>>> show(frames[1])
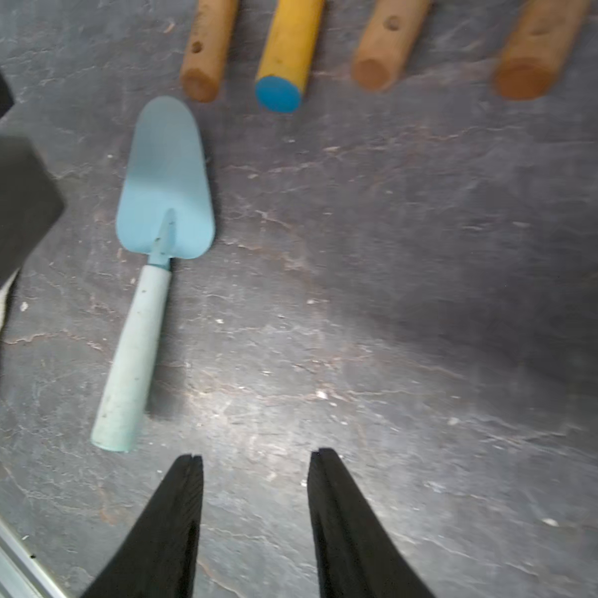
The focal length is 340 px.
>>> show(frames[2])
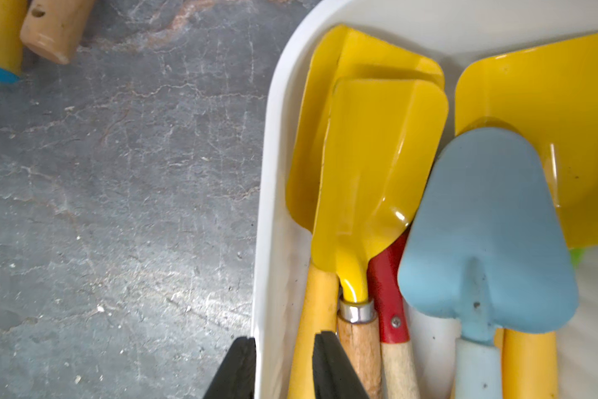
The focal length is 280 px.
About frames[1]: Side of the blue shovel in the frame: left.
